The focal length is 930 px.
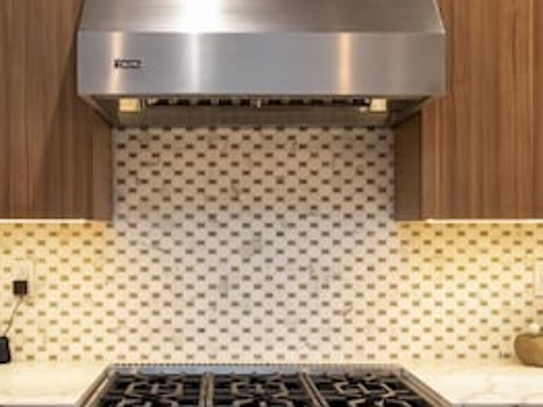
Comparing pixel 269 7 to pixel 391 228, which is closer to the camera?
pixel 269 7

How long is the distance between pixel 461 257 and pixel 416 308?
0.21m

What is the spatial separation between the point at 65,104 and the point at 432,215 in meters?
1.05

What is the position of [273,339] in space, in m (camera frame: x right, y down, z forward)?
(0.01, 0.43, 2.89)

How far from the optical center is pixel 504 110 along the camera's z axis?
8.41 ft

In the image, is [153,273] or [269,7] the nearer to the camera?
[269,7]

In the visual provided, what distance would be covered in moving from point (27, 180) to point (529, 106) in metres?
1.38

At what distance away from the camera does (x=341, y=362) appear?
2890 millimetres

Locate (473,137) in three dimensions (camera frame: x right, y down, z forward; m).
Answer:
(0.55, -0.18, 2.56)

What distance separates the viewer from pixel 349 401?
2.32m

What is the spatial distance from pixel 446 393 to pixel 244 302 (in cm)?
77

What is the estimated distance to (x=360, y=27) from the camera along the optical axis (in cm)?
237

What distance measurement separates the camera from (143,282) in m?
2.88

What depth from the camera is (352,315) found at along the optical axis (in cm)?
291

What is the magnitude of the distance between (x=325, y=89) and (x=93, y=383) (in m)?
1.00

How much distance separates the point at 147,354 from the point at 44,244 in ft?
1.54

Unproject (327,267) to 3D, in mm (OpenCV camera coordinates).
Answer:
(174, 202, 2915)

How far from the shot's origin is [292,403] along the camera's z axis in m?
2.29

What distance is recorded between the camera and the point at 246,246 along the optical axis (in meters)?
2.90

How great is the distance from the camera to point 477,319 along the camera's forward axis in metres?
2.92
